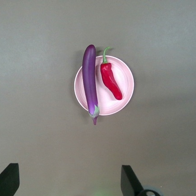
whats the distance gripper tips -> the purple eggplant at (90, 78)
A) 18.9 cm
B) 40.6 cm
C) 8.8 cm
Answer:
B)
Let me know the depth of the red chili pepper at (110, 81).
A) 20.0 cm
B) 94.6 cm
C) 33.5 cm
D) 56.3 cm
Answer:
D)
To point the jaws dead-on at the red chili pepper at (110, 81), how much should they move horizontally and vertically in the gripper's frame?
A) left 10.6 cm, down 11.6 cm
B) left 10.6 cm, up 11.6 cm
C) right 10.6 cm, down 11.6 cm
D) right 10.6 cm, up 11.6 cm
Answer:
D)
